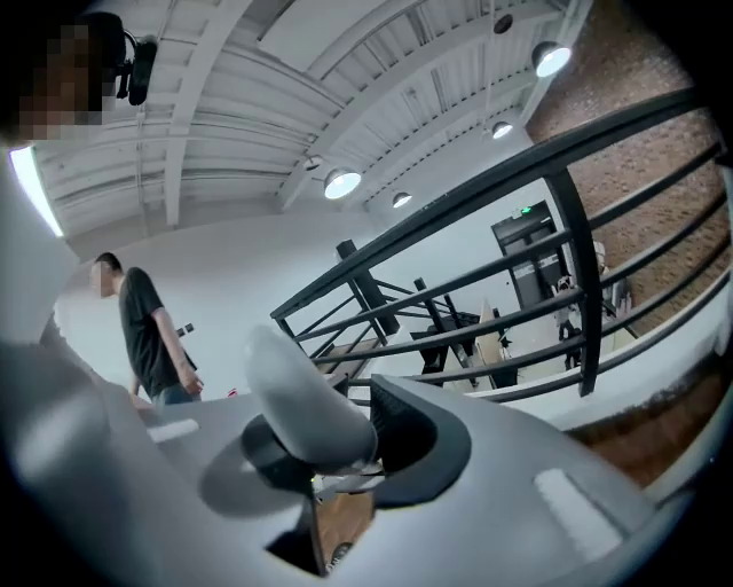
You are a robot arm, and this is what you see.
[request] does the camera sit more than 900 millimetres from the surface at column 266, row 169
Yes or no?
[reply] yes
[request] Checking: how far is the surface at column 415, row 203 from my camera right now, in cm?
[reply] It's about 484.4 centimetres away.
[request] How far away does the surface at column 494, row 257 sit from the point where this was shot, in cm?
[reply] Around 428.2 centimetres.
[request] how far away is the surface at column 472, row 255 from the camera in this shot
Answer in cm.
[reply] 454.6 centimetres.
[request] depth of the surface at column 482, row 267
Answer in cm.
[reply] Estimated at 41.8 centimetres.
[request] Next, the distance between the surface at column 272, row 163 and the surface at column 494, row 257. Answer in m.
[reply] Roughly 5.686 metres.
